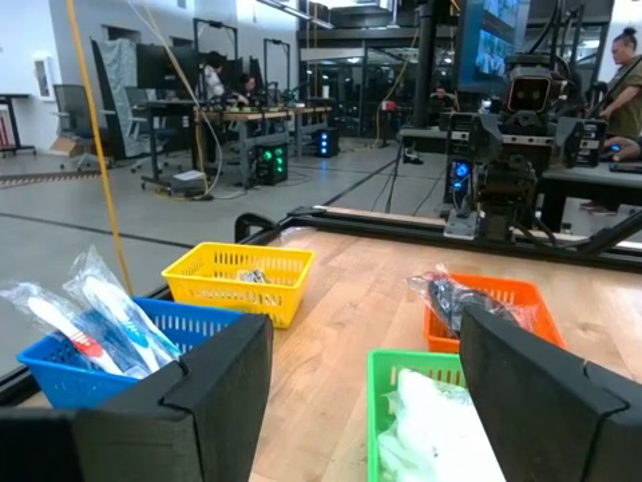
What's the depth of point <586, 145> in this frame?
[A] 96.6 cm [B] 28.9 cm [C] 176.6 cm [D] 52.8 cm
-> [D]
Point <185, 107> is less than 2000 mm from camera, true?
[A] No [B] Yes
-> [A]
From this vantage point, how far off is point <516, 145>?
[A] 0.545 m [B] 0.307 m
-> [A]
